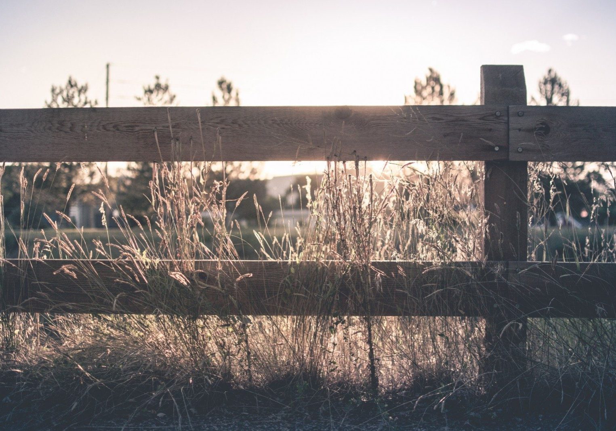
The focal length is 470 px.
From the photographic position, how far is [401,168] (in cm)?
250

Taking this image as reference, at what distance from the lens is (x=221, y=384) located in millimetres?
2248

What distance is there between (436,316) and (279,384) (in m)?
0.84

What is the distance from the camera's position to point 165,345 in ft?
7.43

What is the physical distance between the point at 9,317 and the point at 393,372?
2.03m

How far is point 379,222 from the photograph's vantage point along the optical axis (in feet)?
8.95

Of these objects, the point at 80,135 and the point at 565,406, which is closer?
the point at 565,406

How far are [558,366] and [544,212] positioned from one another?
0.84 m

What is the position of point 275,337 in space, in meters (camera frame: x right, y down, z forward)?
(-0.16, 0.61, 2.33)

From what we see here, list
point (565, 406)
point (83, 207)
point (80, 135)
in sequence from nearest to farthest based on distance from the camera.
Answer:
point (565, 406) < point (80, 135) < point (83, 207)

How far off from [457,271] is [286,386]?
3.32 feet

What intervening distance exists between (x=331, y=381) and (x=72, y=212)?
3397cm

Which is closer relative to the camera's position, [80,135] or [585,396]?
[585,396]

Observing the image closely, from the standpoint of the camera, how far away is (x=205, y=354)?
7.39 feet

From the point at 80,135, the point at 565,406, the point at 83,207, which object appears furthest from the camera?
the point at 83,207

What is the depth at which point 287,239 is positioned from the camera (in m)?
2.70

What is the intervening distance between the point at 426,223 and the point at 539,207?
680 mm

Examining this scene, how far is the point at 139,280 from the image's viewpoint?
2393 millimetres

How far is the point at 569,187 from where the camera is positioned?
11453 millimetres

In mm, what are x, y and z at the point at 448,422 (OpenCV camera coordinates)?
(615, 906, 2049)

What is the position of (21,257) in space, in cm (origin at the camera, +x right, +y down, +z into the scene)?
(-167, 24, 273)

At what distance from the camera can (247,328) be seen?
2.36m
